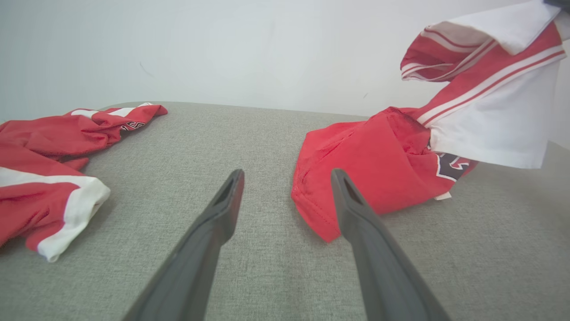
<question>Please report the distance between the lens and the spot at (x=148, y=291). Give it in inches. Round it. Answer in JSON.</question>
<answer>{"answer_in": 2}</answer>
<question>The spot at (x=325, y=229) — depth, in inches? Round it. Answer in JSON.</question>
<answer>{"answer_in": 7}</answer>
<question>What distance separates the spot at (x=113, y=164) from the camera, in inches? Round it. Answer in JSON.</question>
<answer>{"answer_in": 10}</answer>
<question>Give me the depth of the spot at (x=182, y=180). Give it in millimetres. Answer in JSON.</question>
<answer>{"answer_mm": 229}</answer>
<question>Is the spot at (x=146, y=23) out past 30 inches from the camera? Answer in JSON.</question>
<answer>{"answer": false}</answer>
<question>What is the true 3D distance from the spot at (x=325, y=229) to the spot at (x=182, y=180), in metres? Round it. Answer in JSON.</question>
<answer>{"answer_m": 0.16}</answer>
